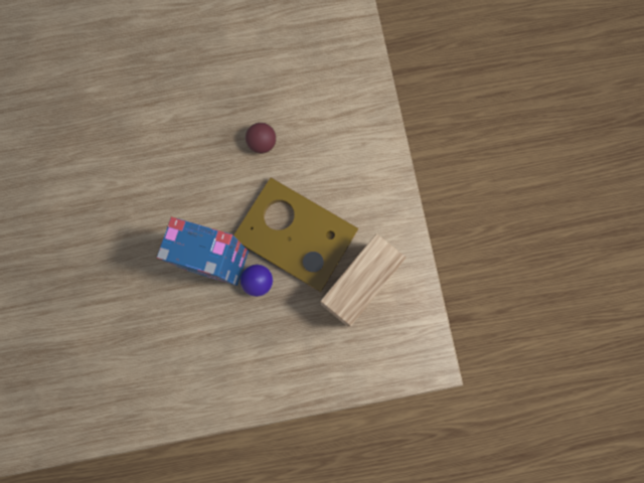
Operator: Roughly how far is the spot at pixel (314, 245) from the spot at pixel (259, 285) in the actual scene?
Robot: 4 inches.
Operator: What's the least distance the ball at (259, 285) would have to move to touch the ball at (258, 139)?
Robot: 6 inches.
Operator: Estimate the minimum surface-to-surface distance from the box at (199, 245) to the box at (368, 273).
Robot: 5 inches.
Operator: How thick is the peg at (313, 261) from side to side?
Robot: 1 inch.
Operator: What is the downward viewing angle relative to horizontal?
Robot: 80 degrees.
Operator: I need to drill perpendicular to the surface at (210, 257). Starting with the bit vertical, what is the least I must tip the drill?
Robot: 0 degrees.
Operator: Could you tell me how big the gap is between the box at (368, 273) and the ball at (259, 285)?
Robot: 3 inches.
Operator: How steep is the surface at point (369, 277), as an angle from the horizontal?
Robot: 0 degrees.
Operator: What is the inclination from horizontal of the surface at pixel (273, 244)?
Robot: 0 degrees.
